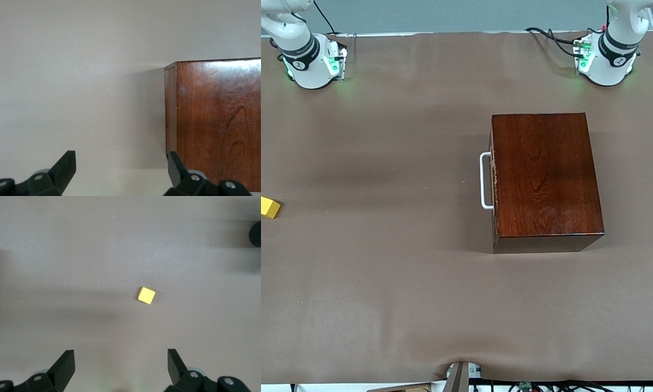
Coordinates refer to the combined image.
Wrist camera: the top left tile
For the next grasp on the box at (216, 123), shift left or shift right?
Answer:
right
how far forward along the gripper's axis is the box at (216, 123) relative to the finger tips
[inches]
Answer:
9.0 inches
